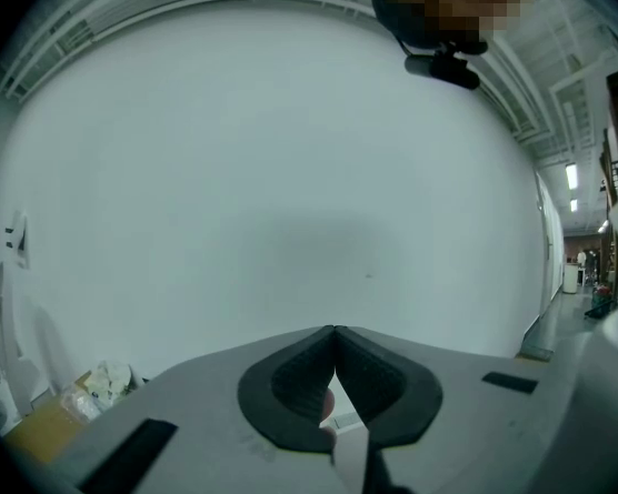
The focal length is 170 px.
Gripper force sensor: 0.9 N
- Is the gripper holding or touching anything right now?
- Something pale is at or just behind the gripper's dark jaws, but it's not clear whether they are holding it.
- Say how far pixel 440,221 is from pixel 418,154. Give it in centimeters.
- 26.7 centimetres
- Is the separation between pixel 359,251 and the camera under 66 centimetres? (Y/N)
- Y
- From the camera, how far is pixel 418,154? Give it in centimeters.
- 50.4 centimetres
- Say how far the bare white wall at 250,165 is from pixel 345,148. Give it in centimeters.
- 27.6 centimetres
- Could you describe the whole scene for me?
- A dark two-jawed gripper points over a grey surface towards a large, plain white wall. Some cardboard and crumpled clear plastic sit at the lower left. On the right, a long indoor space stretches away under bright ceiling lights and exposed pipes.
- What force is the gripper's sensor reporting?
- 0.9 N
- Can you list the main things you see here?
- Wall, gripper, table, cardboard, plastic wrapping, ceiling lights
